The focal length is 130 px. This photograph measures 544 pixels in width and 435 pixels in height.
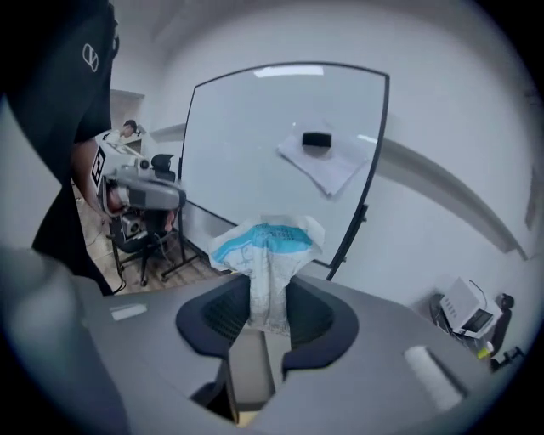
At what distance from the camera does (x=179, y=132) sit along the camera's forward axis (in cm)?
130.8

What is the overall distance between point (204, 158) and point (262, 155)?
1.443 feet

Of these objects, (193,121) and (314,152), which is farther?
(193,121)

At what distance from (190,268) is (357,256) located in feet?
5.842

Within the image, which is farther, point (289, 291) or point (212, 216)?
point (212, 216)

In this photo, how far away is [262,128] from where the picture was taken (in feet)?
1.754

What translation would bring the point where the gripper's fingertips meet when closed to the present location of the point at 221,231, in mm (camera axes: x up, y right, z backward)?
(-125, -540, -1215)

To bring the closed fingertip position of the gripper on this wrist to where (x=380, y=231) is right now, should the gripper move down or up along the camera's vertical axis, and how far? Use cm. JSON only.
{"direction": "down", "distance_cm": 5.2}

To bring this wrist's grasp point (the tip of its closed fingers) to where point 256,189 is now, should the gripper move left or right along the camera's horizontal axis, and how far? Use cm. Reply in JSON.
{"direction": "left", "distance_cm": 7.3}

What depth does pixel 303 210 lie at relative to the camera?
551 millimetres

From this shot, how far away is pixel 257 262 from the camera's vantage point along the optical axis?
9.6 centimetres

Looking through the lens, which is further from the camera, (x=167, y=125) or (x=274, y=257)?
(x=167, y=125)

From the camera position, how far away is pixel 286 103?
0.457 m

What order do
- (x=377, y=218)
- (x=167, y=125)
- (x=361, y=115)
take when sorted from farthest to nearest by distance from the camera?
(x=167, y=125) > (x=377, y=218) > (x=361, y=115)

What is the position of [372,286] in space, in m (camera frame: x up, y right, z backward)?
(-0.550, 0.770, -0.757)

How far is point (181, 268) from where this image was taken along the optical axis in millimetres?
1344

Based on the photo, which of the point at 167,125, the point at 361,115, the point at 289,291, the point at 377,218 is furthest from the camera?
the point at 167,125

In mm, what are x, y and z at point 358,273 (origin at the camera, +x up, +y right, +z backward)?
(-425, 629, -787)

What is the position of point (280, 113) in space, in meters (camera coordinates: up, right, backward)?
(0.452, 0.035, -0.482)

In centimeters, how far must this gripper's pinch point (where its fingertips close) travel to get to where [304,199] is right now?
47.2

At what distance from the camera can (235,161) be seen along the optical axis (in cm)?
64.2

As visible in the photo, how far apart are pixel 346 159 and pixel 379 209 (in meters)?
0.470

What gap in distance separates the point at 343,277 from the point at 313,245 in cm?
100.4

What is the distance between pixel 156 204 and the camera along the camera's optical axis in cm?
12.0

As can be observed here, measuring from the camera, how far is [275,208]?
609 millimetres

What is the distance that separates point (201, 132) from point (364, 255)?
53.83 inches

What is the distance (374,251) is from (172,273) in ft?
6.616
